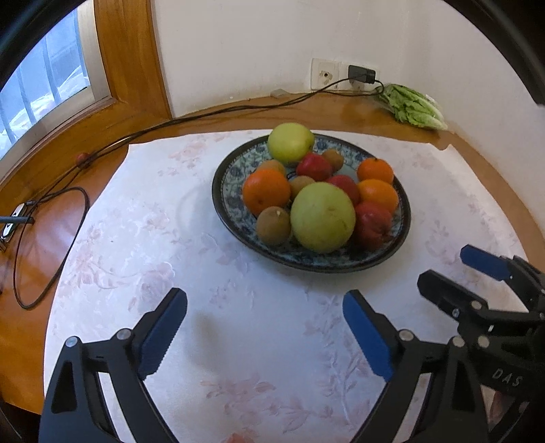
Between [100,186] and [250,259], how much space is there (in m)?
0.247

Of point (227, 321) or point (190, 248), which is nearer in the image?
point (227, 321)

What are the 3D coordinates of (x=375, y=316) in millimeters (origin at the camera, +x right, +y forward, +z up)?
(49, 79, -37)

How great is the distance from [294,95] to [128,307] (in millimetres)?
487

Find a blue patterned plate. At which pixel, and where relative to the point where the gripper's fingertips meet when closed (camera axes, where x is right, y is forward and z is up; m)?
(224, 191), offset (-0.033, 0.040, 0.070)

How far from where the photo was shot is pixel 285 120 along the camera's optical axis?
1.021ft

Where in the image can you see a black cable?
[204, 114]

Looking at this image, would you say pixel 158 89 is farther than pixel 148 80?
Yes

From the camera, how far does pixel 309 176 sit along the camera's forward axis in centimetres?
16.2

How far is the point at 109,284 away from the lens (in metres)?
0.130

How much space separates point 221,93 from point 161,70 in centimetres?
13.9

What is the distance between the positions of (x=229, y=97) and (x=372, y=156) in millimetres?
325

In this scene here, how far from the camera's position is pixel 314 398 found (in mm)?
89

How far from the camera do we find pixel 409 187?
19.9cm

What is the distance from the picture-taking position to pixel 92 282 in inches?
5.06

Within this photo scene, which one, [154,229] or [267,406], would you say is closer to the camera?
[267,406]

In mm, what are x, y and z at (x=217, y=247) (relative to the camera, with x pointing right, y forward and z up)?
(-35, 152, -11)

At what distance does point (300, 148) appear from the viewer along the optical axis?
0.177 metres

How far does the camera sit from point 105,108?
0.240 m
